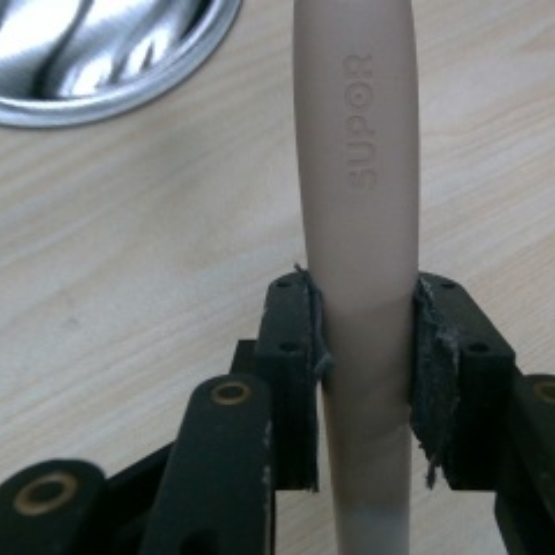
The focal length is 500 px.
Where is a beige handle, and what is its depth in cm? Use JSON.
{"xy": [352, 33], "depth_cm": 8.0}
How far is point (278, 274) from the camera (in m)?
0.175
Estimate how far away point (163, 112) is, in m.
0.183
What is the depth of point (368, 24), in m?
0.080
